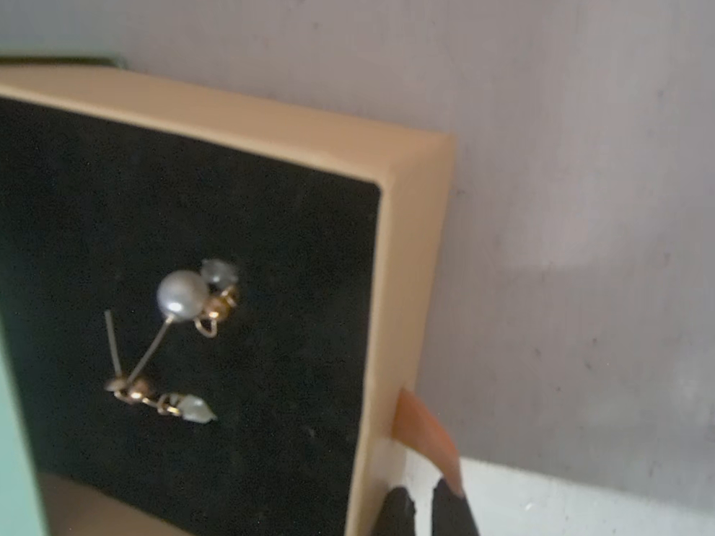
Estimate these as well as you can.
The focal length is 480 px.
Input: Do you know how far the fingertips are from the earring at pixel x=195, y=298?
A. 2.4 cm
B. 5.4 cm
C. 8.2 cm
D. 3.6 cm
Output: B. 5.4 cm
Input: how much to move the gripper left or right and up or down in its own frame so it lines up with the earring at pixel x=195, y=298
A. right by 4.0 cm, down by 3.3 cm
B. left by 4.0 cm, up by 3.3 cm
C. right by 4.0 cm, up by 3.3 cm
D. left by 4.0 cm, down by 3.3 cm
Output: B. left by 4.0 cm, up by 3.3 cm
